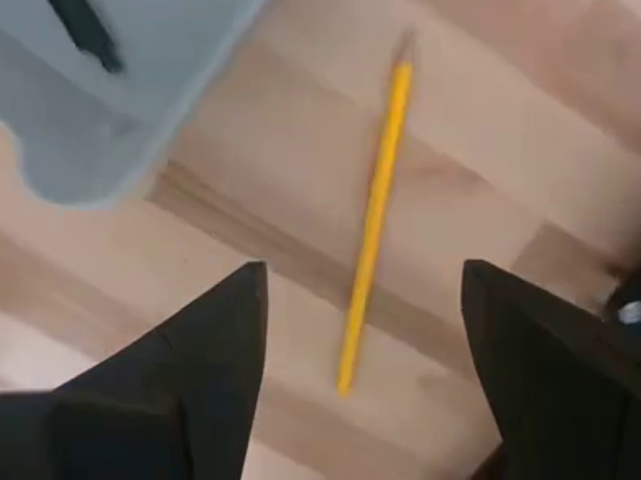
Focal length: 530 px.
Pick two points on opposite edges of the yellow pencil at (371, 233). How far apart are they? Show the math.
Physical size ≈ 17.2 cm
Edges: (341, 395), (410, 33)
Size in the image = √((410 − 341)² + (395 − 33)²) = 369 px
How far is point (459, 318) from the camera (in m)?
0.247
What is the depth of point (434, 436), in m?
0.268
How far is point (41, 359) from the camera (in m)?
0.263
